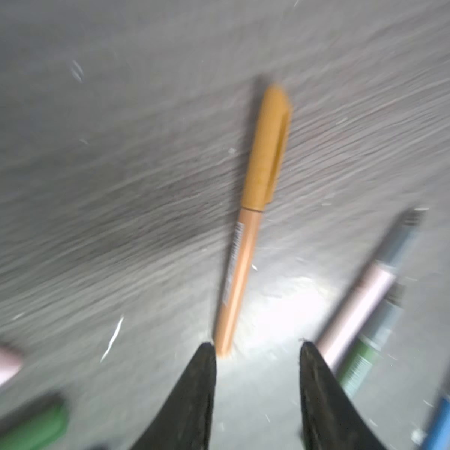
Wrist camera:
Which way would you flick the orange pen near [274, 117], left or right from the camera's view, to shrink its gap to the green pen near [364, 352]?

Right

If this photo were flipped top-to-bottom, would the green pen near [364, 352] be to the left or right of the orange pen near [274, 117]?

Right

